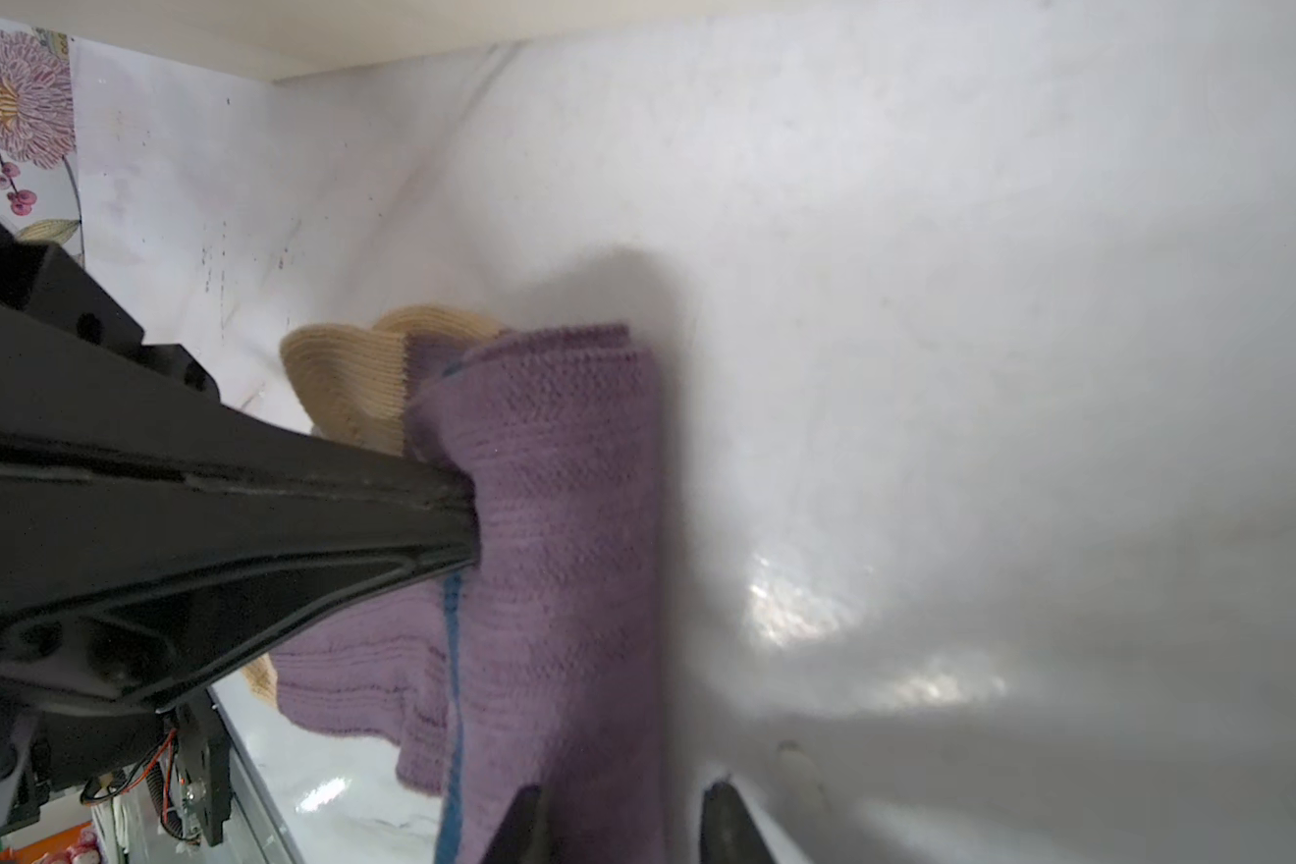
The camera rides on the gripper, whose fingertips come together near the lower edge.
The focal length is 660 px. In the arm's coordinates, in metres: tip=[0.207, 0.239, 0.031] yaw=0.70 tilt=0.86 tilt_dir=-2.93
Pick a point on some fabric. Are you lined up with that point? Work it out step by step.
Fabric: at (521, 689)
Where the gripper would land if lowered straight down: (614, 823)
Gap right in the image ≈ -0.011 m
Gap up in the image ≈ 0.017 m
Image right, in the arm's axes = (cos(yaw), sin(yaw)) = (cos(0.70), sin(0.70)) = (0.765, 0.644)
Image up, in the arm's axes = (-sin(yaw), cos(yaw)) = (-0.644, 0.765)
Move = gap right * image right + gap up * image up = -0.011 * (0.765, 0.644) + 0.017 * (-0.644, 0.765) = (-0.019, 0.006) m
New position = tip + move = (0.207, 0.239) + (-0.019, 0.006) = (0.188, 0.245) m
Distance to move = sqrt((-0.019)^2 + 0.006^2) = 0.01992 m
Lined up (within 0.02 m)? 0.01992 < 0.02, so yes
